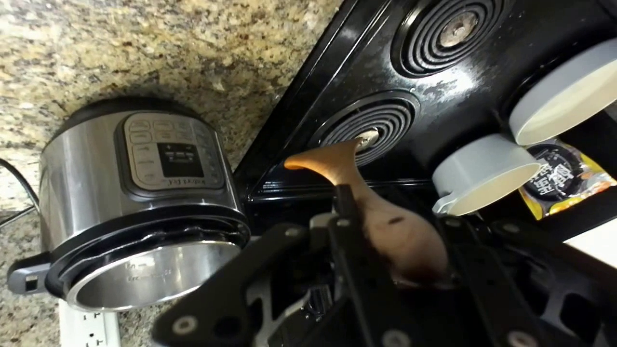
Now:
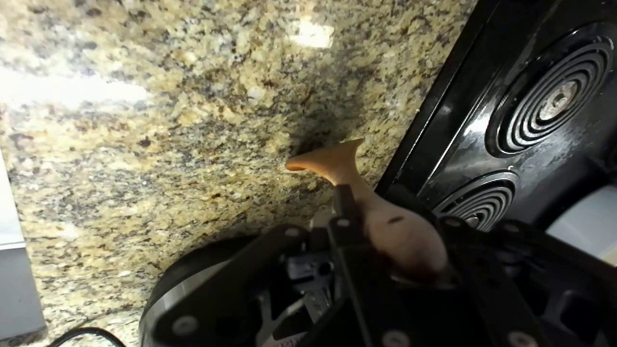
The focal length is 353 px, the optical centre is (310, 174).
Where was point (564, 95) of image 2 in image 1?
[463, 25]
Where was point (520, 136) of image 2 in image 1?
[421, 56]
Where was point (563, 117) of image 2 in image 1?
[462, 48]
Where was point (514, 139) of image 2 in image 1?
[415, 58]
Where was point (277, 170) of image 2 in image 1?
[192, 33]
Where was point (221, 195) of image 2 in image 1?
[133, 45]
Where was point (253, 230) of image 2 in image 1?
[166, 95]
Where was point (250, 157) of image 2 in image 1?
[165, 10]
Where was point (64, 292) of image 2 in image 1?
out of view
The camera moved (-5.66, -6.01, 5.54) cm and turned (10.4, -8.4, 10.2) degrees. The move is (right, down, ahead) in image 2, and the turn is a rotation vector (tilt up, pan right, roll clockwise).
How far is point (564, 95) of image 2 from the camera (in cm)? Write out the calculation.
Match in image 1: (463, 25)
Lens distortion: small
Without the rotation = (463, 25) rotated by (-10.4, 8.4, -10.2) degrees = (492, 59)
Shift in x = 492 - 564 = -72 px
Pixels from centre = 492 - 310 = 182 px
Depth = (focal length × move right - pixels from centre × move ahead) / shift = (353 × (-5.66) - 182 × 5.54) / (-72) = (-1997.98 - 1008.28) / (-72) = -3006.26 / (-72) = 41.8 cm
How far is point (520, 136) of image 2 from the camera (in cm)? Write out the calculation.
Match in image 1: (421, 56)
Lens distortion: small
Without the rotation = (421, 56) rotated by (-10.4, 8.4, -10.2) degrees = (456, 97)
Shift in x = 456 - 520 = -64 px
Pixels from centre = 456 - 310 = 146 px
Depth = (focal length × move right - pixels from centre × move ahead) / shift = (353 × (-5.66) - 146 × 5.54) / (-64) = (-1997.98 - 808.84) / (-64) = -2806.82 / (-64) = 43.9 cm
